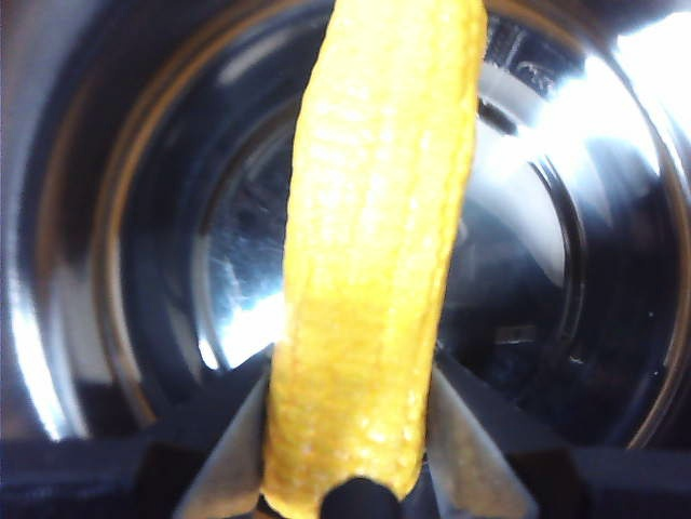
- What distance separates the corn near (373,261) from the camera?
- 3.7 in.
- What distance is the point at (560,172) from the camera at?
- 6.7 in.
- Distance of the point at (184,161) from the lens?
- 6.5 in.
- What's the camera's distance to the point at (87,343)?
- 6.0 in.
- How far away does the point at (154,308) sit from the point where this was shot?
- 6.8 in.
